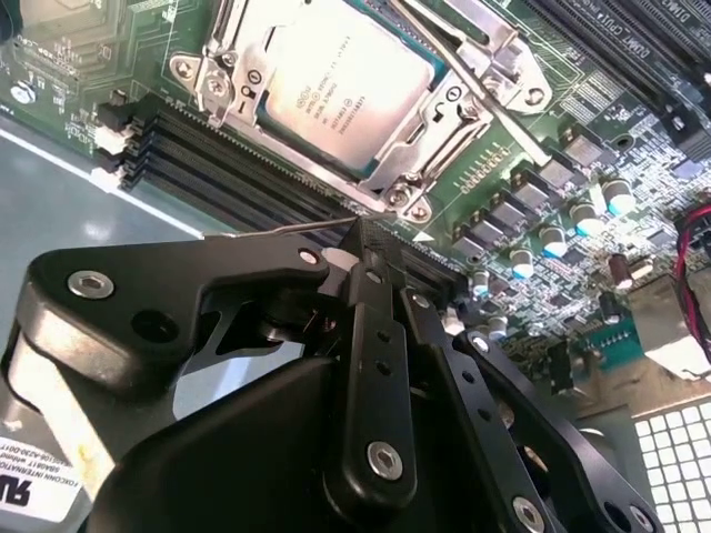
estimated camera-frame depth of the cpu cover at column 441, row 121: 132 millimeters
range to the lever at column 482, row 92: 124 millimeters
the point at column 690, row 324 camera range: 149 millimeters
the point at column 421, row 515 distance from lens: 65 millimeters
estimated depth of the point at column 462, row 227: 165 millimeters
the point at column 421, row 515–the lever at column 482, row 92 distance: 108 millimeters
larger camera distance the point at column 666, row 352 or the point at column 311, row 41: the point at column 666, row 352
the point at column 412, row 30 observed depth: 117 millimeters
